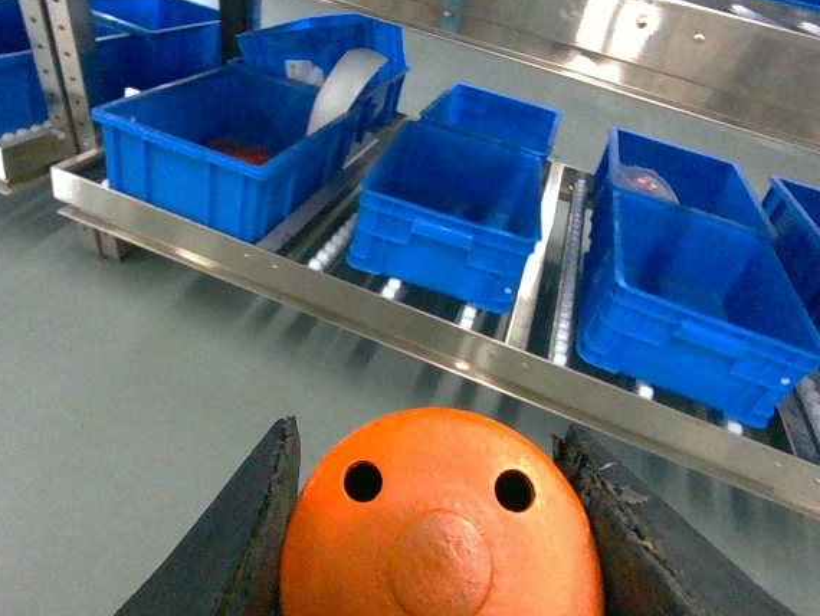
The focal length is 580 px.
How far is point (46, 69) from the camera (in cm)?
115.4
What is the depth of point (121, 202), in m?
1.108
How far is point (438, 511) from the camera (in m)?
0.075
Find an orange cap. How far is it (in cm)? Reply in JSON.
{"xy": [435, 514], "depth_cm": 7.4}
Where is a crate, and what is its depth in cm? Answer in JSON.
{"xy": [226, 199], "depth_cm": 102.7}
